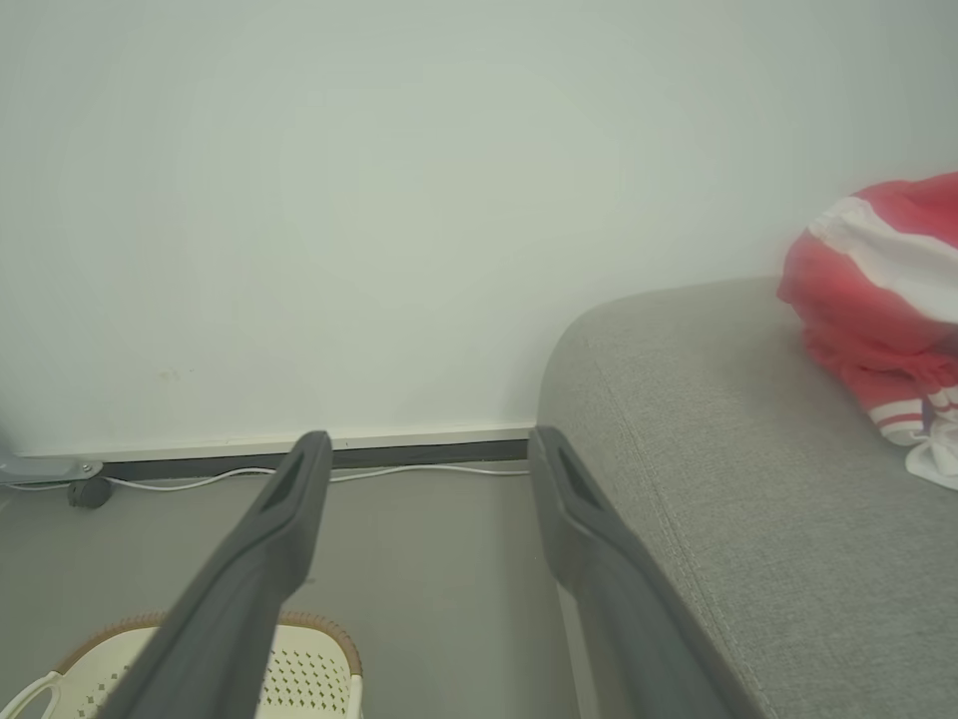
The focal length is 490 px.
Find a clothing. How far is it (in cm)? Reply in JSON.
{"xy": [932, 259], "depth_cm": 20.6}
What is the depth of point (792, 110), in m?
0.530
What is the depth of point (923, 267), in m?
0.210
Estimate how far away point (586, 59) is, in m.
0.516
